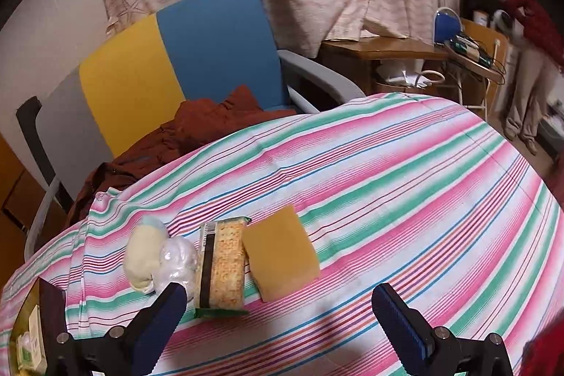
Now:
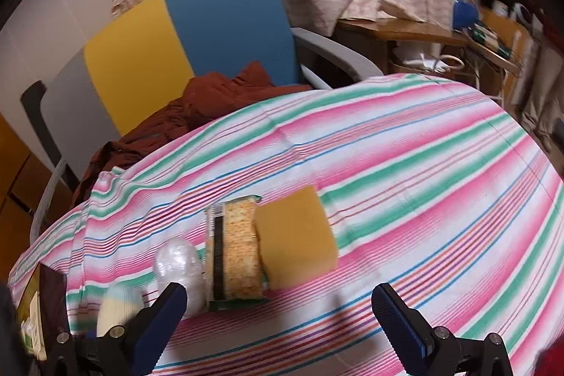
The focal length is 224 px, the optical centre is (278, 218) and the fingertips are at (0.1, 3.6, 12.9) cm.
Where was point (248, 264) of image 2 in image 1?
[232, 279]
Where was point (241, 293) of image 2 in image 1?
[224, 304]
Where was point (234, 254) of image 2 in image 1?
[221, 269]
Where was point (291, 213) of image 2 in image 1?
[276, 231]
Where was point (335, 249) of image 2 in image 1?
[316, 262]
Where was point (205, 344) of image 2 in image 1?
[199, 352]
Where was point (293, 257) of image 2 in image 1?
[278, 270]
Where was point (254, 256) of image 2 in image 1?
[238, 272]
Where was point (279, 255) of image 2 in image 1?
[266, 269]
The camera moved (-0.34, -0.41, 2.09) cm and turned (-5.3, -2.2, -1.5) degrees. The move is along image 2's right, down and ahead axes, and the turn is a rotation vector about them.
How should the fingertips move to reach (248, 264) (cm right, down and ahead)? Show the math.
In image 1: (232, 279)
Lens distortion: too large to triangulate
Depth ≈ 17.7 cm
Right of the camera = (x − centre x) × depth / focal length = (248 − 278) × 17.7 / 224 = -2.4 cm
Down from the camera = (y − centre y) × depth / focal length = (264 − 218) × 17.7 / 224 = 3.6 cm
Offset = (right, down, depth) − fingertips = (-2.4, 3.6, 17.7) − (0.1, 3.6, 12.9) = (-2.5, 0.0, 4.8) cm
Between the fingers? no
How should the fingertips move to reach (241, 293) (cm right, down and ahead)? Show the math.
In image 1: (224, 304)
Lens distortion: too large to triangulate
Depth ≈ 16.6 cm
Right of the camera ≈ -2.9 cm
Down from the camera ≈ 5.8 cm
Offset = (right, down, depth) − fingertips = (-2.9, 5.8, 16.6) − (0.1, 3.6, 12.9) = (-3.0, 2.2, 3.7) cm
Between the fingers? no
